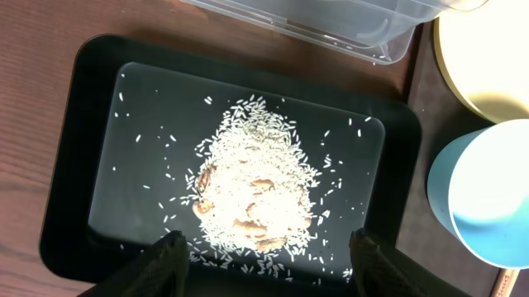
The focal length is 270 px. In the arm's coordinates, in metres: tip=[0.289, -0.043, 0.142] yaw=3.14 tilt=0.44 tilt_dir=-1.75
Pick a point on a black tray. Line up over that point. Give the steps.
Black tray: at (83, 254)
Spot straight below the gripper: (252, 183)
Offset right in the picture ≈ -0.144 m
Offset up in the picture ≈ -0.061 m
Picture right, in the arm's axes = (cos(yaw), sin(yaw)) = (cos(3.14), sin(3.14)) = (-1.000, 0.002)
Picture up, in the arm's axes = (-sin(yaw), cos(yaw)) = (-0.002, -1.000)
Move = offset right × picture right + offset up × picture up = -0.144 × (-1.000, 0.002) + (-0.061) × (-0.002, -1.000) = (0.144, 0.061) m
New position = tip + move = (0.289, -0.043) + (0.144, 0.061) = (0.433, 0.018) m
Length of the move = √(0.144² + 0.061²) = 0.156 m
Lined up to begin with (within 0.02 m)? 0.156 ≥ 0.02, so no
